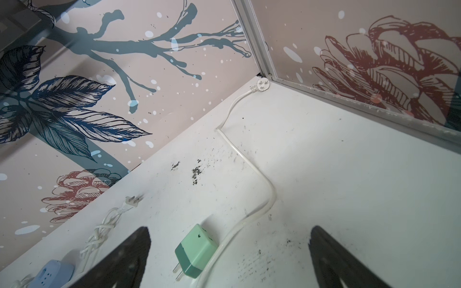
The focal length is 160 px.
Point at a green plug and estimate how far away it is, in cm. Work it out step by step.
Position in the image: (196, 250)
Edges: (178, 245), (205, 265)
Size in pixels = sqrt((205 - 178)**2 + (265 - 245)**2) = 34 px
Real size ~ 4.5 cm
Depth = focal length * real size / size in pixels = 160 * 4.5 / 34 = 21.2 cm
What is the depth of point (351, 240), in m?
0.160
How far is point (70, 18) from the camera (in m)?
0.370
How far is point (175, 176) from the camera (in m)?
0.385
